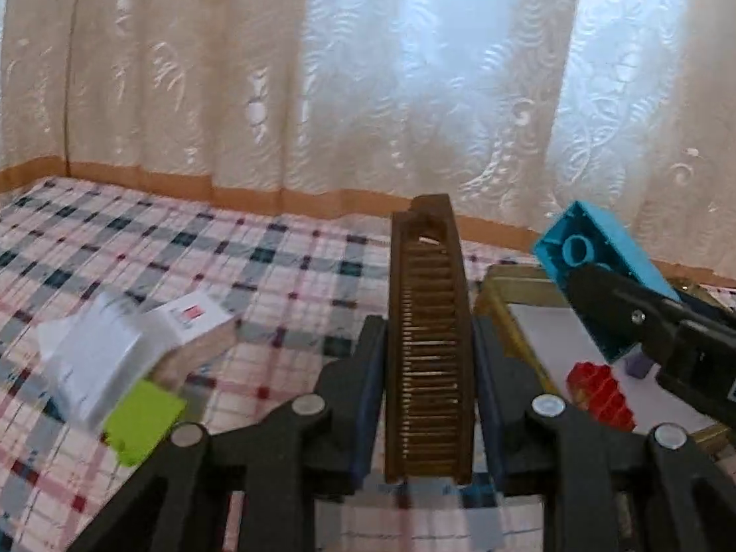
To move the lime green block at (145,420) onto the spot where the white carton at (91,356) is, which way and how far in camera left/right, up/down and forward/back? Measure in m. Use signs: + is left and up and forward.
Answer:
[0.042, 0.025, 0.008]
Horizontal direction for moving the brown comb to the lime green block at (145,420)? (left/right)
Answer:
left
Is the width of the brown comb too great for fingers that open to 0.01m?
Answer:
Yes
